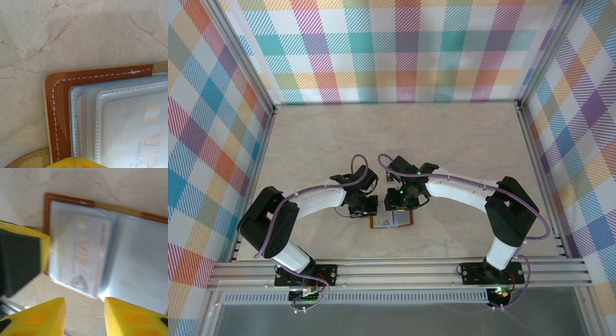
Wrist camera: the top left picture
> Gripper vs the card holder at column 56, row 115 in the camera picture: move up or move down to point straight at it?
Up.
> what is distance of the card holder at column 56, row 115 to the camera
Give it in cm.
8.1 centimetres.
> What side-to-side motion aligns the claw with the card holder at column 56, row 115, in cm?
0.9 centimetres left.
